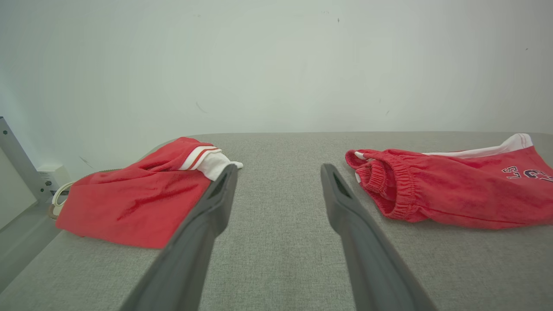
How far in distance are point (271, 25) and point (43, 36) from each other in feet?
2.063

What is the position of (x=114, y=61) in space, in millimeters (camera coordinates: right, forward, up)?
(-441, 564, 243)

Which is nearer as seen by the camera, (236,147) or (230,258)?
(230,258)

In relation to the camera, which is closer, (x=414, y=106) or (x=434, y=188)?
(x=434, y=188)

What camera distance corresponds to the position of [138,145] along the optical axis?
67.2 centimetres

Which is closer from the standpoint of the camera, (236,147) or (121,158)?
(236,147)

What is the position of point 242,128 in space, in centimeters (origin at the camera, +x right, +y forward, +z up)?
(-10.0, 64.6, 6.5)

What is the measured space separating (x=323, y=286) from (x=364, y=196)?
0.126m

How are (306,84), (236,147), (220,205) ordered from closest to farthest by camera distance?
(220,205)
(236,147)
(306,84)

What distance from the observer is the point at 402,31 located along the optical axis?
0.529 m

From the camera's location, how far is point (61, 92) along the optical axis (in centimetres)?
60.1

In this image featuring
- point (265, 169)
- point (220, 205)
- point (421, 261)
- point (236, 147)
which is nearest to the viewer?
point (220, 205)

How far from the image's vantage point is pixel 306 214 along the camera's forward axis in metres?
0.243

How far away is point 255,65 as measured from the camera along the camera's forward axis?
0.568m

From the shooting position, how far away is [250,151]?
0.385 metres

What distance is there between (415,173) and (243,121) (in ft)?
1.623

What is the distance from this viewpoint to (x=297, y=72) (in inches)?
22.65

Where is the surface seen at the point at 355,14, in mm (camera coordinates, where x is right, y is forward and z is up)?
(202, 515, 336)

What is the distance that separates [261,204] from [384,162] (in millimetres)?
153

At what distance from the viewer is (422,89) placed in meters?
0.594

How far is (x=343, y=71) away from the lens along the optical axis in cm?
57.3

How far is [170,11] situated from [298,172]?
52.3 cm

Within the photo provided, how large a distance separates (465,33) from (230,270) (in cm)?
76.3
